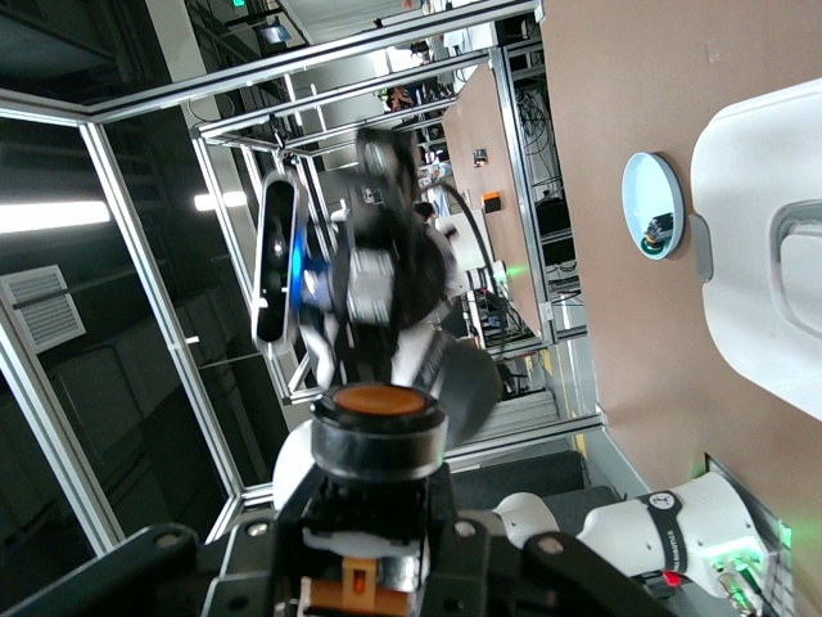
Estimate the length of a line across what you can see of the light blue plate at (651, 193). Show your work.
True span ≈ 17.7 cm
Edges: (647, 153), (659, 258)
Apparent span = √((659 − 647)² + (258 − 153)²) = 106 px
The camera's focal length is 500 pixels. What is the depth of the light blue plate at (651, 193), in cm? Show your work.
Distance = focal length × true span / apparent span = 500 × 17.7 / 106 = 83.5 cm
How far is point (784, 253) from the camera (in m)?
0.360
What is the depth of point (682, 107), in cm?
71.3
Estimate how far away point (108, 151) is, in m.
1.293
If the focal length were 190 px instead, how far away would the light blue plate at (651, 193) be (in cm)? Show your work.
Distance = focal length × true span / apparent span = 190 × 17.7 / 106 = 31.7 cm
